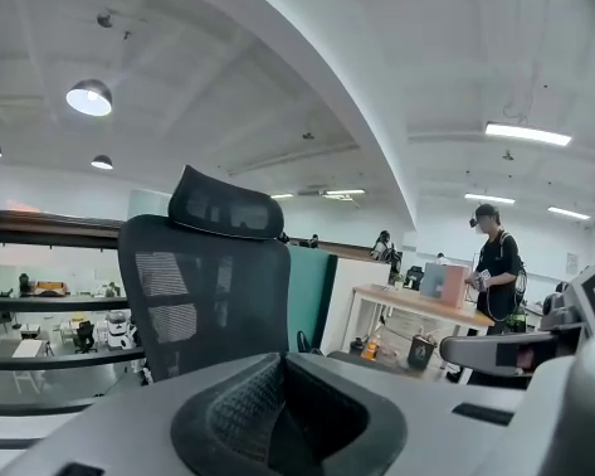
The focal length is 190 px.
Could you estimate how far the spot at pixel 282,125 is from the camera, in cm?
365.8 cm.
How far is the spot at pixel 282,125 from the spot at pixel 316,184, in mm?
2675 mm.
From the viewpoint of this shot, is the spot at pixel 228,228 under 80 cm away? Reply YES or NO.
YES.
